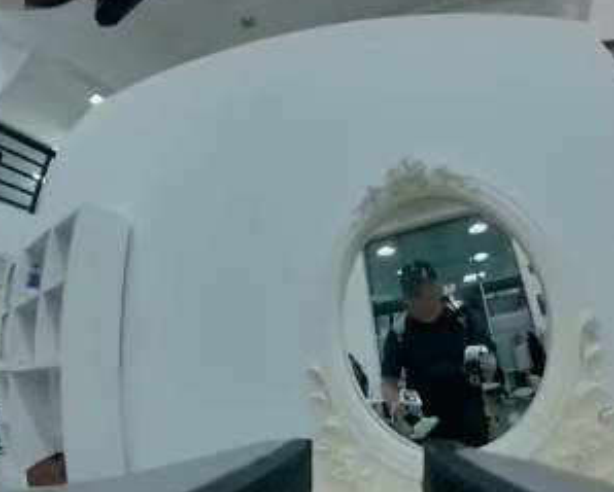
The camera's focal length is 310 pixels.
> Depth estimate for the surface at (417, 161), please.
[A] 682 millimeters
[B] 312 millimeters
[A]
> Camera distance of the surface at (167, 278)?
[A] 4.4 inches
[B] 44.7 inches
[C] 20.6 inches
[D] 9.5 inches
[B]
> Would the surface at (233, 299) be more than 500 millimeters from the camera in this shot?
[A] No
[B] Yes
[B]
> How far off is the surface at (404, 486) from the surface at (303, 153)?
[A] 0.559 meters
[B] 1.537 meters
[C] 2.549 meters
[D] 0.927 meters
[D]
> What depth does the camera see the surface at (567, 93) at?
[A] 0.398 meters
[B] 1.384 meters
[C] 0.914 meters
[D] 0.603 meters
[D]
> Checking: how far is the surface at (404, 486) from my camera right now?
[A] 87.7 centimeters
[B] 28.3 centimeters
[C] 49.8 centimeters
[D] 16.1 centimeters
[C]
